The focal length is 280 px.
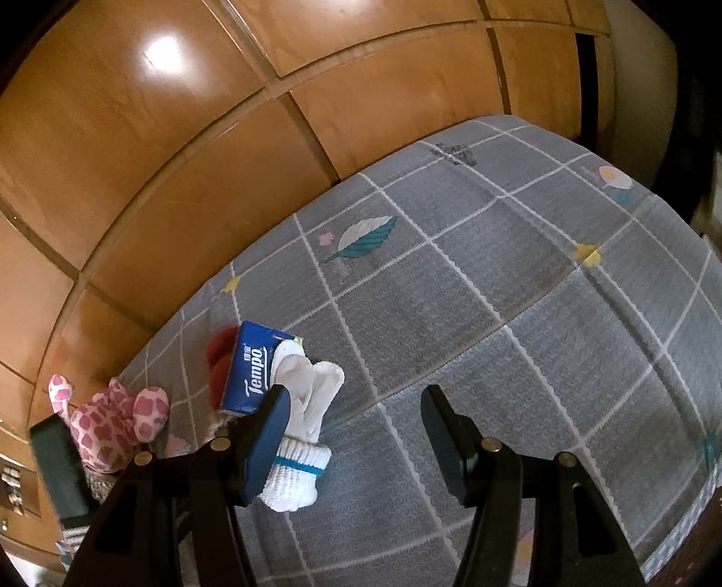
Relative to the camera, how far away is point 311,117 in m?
0.290

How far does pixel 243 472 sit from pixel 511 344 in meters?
0.179

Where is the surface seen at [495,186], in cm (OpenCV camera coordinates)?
(15.0, -13.6, 24.5)

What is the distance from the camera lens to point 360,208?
304 mm

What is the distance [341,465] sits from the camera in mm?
176

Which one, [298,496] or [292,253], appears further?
[292,253]

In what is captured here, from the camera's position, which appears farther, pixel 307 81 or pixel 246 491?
pixel 307 81

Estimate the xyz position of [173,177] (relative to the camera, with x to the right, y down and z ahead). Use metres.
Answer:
(-0.228, -0.173, 0.263)

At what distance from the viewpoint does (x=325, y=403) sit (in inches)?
7.35

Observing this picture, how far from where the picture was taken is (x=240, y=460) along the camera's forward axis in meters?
0.067

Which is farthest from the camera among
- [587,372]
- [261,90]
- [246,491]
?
[261,90]

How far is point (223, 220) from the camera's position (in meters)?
0.338

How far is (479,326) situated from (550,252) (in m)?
0.097

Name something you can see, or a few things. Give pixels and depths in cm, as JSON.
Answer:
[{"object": "white sock", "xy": [300, 470], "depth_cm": 14.6}, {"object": "pack", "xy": [248, 375], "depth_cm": 19.3}]

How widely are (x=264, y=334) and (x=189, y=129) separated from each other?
0.269 meters

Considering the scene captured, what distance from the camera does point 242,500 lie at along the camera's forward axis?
0.059m

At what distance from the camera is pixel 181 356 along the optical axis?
305 mm

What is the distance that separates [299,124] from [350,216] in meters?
0.148
